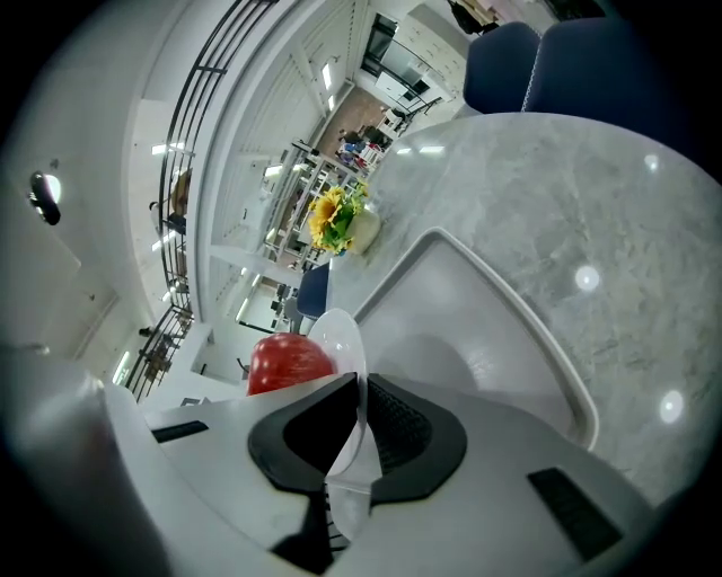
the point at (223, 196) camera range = 6.8 ft.
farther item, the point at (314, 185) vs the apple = The point at (314, 185).
